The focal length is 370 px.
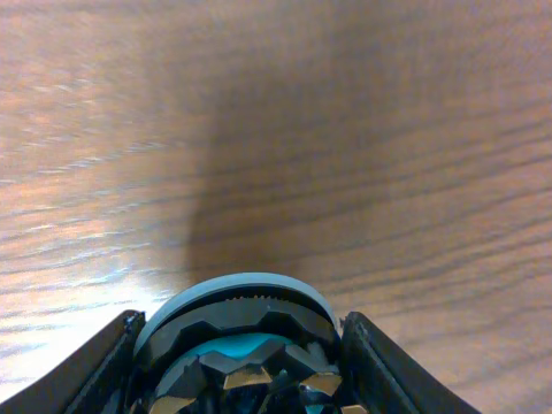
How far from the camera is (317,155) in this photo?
0.132m

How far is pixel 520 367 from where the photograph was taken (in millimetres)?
142

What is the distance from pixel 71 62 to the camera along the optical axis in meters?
0.122

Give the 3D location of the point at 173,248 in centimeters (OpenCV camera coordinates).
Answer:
(-3.6, 1.5, 12.7)

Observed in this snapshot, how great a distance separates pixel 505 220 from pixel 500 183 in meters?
0.013

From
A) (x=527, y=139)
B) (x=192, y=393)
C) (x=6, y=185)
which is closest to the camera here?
(x=192, y=393)

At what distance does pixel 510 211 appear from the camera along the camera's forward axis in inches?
5.52

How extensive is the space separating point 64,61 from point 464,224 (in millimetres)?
151

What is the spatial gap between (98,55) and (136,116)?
0.98 inches

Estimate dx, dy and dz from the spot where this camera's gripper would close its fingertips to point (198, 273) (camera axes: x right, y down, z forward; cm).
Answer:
(-1.8, -1.1, 3.4)

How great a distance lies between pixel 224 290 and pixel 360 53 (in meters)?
0.097

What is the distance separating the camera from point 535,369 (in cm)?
14.3

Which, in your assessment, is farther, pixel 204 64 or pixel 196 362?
pixel 204 64

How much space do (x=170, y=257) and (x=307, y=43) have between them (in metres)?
0.088

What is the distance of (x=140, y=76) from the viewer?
0.125 m

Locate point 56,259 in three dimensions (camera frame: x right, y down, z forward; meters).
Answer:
(-0.076, 0.018, 0.123)

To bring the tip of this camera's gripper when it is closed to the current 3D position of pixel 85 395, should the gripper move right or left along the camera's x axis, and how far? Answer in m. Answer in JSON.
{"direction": "left", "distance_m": 0.020}

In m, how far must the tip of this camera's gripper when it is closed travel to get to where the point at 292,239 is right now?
0.046

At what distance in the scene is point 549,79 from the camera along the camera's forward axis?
14.1 cm

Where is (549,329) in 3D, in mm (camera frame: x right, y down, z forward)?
(97, 44, 143)

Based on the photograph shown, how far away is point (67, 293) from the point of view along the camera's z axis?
12.3cm

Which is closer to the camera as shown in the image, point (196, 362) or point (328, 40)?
point (196, 362)

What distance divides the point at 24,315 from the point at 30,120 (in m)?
0.068

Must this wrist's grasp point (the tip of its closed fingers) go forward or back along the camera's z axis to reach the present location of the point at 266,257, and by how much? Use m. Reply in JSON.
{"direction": "forward", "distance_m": 0.036}

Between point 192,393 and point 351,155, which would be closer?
point 192,393

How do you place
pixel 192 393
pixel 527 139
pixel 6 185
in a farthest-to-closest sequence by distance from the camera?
pixel 527 139 > pixel 6 185 > pixel 192 393

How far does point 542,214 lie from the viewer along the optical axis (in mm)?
142
